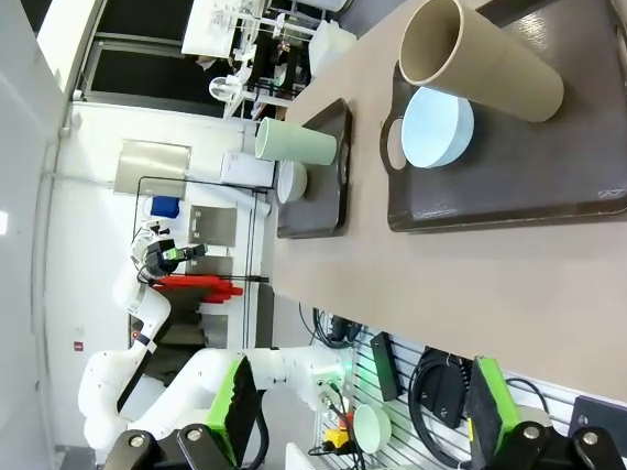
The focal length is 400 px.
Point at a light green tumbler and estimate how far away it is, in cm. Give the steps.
Location: (282, 140)
Edge pixels: (293, 160), (299, 126)
Apparent span = √((299 - 293)² + (160 - 126)²) = 35 px
Real span ≈ 7.1 cm
Depth = focal length × real span / apparent span = 400 × 7.1 / 35 = 81.1 cm
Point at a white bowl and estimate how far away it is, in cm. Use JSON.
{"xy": [438, 118], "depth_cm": 45.6}
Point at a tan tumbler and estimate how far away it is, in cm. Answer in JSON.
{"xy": [455, 52], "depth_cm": 27.2}
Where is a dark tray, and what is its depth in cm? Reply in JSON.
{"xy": [573, 164], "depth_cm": 34.8}
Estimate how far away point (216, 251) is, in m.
4.307
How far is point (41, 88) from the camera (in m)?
2.554
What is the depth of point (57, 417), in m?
3.495
